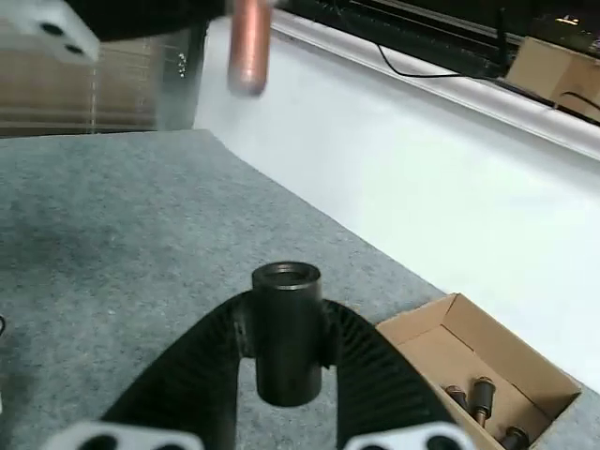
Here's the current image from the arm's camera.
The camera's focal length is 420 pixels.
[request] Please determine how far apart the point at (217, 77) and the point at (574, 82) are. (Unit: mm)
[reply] 578 millimetres
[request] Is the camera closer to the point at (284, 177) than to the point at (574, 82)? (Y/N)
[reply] N
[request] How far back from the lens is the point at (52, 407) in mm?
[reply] 303 millimetres
